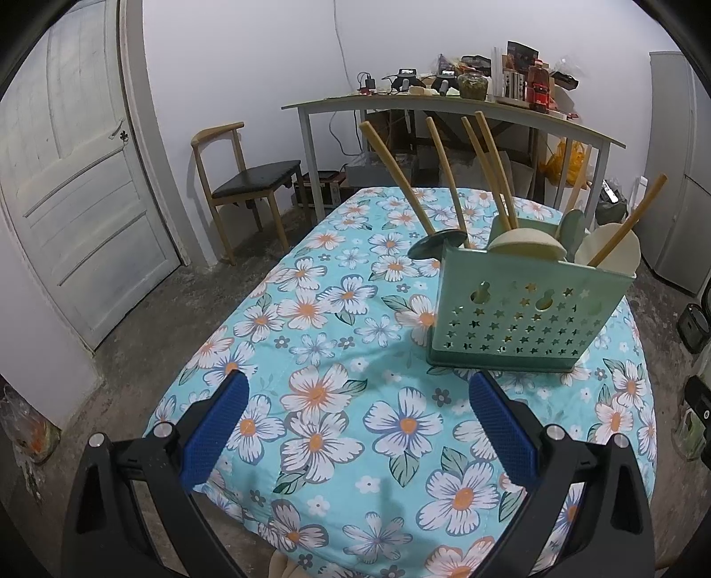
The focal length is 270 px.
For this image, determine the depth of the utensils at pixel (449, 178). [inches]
The utensils at pixel (449, 178) sits about 8.5 in away.
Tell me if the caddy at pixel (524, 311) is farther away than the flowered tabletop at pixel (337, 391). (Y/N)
N
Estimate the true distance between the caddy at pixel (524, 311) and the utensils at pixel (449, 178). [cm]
About 13.2 cm, straight-line.
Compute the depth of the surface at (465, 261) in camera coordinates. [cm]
17.9 cm from the camera.
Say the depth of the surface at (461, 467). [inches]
It's 7.2 in away.
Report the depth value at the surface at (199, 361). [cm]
28.7 cm from the camera.
